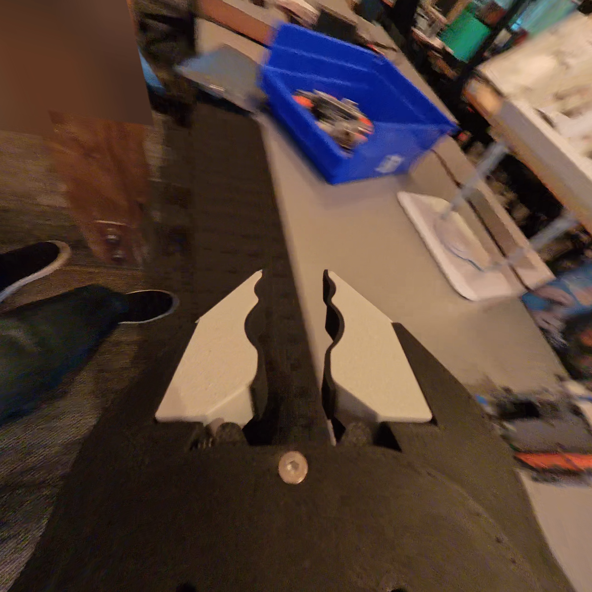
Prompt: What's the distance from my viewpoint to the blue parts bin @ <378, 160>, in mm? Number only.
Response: 395

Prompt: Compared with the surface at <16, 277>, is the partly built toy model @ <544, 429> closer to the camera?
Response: Yes.

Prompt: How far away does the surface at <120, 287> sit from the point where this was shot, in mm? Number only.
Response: 880

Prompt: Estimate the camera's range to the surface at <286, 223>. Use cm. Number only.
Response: 30.7

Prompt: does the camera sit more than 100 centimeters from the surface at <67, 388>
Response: No.

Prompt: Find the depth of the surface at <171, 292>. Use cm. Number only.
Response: 93.2

